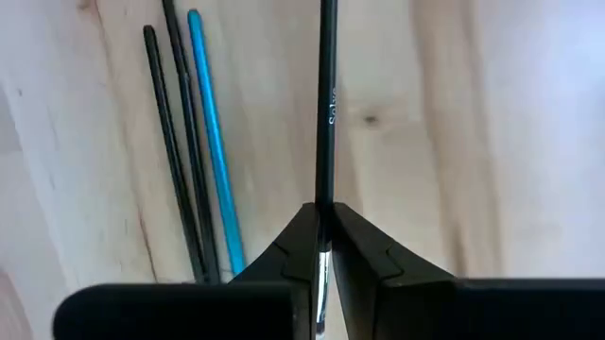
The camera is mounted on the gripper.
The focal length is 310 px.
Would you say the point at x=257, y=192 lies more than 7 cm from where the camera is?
Yes.
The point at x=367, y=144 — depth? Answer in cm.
It's 12.7 cm away.
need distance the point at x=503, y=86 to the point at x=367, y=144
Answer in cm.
I get 6.0 cm.
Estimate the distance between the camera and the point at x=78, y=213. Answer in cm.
I'd say 13.9 cm.
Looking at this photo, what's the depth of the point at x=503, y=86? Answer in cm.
12.4 cm or so.
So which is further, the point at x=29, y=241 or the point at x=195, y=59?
The point at x=29, y=241, it's more distant.
